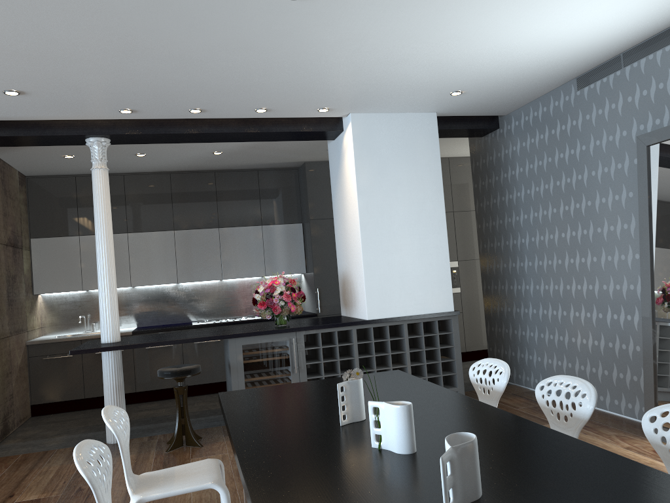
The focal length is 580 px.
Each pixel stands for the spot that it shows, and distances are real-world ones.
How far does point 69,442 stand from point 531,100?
567 centimetres

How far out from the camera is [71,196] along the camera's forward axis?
759 cm

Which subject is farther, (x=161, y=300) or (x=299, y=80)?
(x=161, y=300)

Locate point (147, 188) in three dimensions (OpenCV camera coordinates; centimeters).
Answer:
(-253, -84, 783)

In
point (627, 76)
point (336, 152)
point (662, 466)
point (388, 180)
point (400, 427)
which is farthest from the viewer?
point (336, 152)

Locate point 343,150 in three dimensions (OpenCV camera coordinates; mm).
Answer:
(86, -1067, 6122)

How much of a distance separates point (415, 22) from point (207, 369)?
524 cm

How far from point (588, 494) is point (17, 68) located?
4.23 metres

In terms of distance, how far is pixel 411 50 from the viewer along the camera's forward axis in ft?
14.0

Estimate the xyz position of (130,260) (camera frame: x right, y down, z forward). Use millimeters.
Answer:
(-2723, 118, 7728)

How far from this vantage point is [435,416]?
102 inches

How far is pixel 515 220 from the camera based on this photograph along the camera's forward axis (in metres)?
6.33

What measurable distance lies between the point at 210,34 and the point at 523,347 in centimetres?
459

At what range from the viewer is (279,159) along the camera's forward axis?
7724 mm

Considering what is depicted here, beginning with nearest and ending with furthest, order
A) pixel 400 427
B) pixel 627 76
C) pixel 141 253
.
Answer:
1. pixel 400 427
2. pixel 627 76
3. pixel 141 253

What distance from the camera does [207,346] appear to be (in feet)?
24.6

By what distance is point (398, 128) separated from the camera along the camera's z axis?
19.4 ft

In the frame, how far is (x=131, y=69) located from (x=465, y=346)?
602cm

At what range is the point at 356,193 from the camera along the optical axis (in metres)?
5.76

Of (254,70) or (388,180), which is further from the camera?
(388,180)

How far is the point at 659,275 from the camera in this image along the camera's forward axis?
170 inches

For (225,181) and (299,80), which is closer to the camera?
(299,80)

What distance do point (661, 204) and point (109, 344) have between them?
4.73 m
